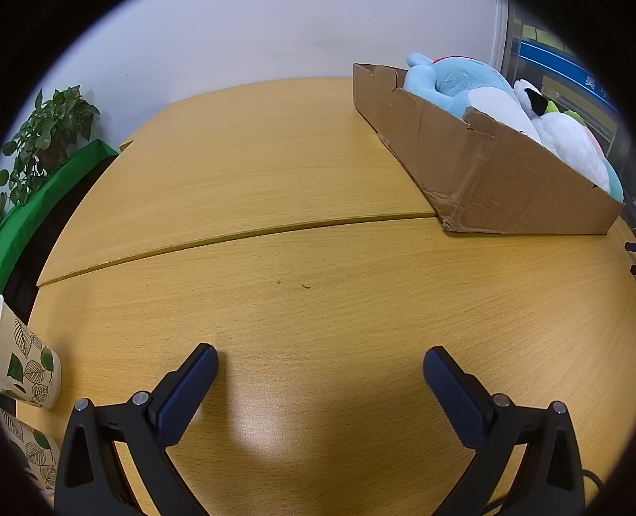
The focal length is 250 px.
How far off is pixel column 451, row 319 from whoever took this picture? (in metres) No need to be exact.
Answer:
Close to 0.16 metres.
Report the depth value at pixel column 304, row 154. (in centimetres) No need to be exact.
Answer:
Roughly 28 centimetres.
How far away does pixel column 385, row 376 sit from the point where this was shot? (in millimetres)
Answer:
Around 133 millimetres.
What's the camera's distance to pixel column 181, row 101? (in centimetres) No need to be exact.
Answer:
Close to 59 centimetres.
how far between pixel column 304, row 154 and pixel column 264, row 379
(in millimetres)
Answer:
Close to 256 millimetres.
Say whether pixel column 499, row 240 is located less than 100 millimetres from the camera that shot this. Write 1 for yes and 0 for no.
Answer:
0
